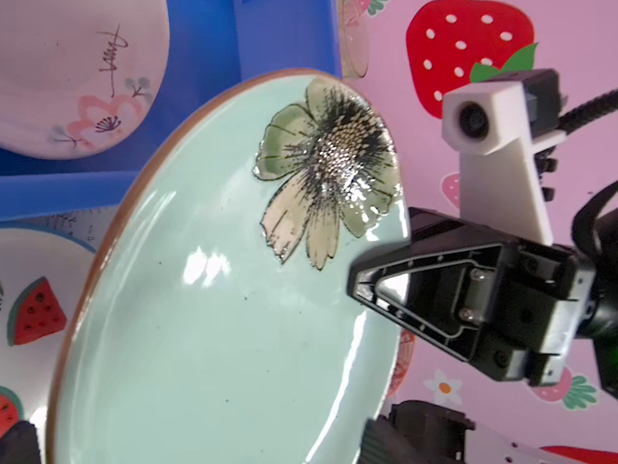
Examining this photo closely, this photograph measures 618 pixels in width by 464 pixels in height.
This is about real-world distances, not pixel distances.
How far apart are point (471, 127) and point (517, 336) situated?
0.104 metres

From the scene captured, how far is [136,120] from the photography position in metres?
0.242

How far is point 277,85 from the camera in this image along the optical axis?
13.5 centimetres

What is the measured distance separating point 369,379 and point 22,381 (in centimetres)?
18.4

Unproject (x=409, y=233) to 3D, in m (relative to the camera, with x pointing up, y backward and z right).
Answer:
(0.000, -0.239, 0.049)

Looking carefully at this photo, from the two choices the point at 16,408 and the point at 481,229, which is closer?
the point at 16,408

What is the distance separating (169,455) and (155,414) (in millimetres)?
17

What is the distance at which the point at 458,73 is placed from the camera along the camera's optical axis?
0.733m

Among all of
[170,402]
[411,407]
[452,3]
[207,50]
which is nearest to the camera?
[170,402]

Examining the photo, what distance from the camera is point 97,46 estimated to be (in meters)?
0.229

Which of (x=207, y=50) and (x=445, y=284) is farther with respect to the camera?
(x=207, y=50)

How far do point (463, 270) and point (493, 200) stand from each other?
0.048 metres

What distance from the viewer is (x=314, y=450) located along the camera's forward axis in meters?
0.227

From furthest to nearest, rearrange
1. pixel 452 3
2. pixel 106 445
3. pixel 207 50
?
1. pixel 452 3
2. pixel 207 50
3. pixel 106 445

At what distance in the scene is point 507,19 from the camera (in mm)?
696

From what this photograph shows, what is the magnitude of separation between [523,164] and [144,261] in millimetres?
212

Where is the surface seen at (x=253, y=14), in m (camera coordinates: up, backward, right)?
(0.194, -0.386, -0.055)

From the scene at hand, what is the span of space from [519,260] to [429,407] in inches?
12.94

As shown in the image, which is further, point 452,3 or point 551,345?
point 452,3

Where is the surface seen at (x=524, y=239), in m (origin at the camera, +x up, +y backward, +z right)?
(-0.003, -0.261, 0.109)

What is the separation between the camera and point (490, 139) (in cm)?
24.4

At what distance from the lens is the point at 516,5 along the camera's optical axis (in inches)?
27.11

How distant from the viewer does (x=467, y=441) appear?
19.90 inches
